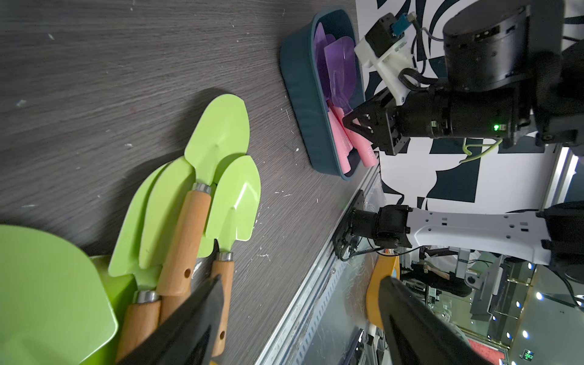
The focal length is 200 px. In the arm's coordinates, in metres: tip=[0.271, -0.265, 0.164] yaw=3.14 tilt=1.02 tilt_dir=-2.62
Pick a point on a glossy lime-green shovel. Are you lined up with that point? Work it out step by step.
Glossy lime-green shovel: at (236, 200)
Spot straight below the gripper: (176, 240)
Gap right in the image: about 0.075 m
Gap up in the image: about 0.019 m
Image right, in the arm's axes = (cos(yaw), sin(yaw)) = (cos(3.14), sin(3.14)) = (-1.000, 0.002)
Image up, in the arm's axes = (-sin(yaw), cos(yaw)) = (-0.002, -1.000)
Move = gap right * image right + gap up * image up = 0.075 * (-1.000, 0.002) + 0.019 * (-0.002, -1.000) = (-0.075, -0.019) m
New position = tip + move = (0.271, -0.265) + (-0.075, -0.019) = (0.196, -0.284) m
Distance to move = sqrt((-0.075)^2 + (-0.019)^2) = 0.077 m
Lined up (within 0.02 m)? 0.077 >= 0.02, so no
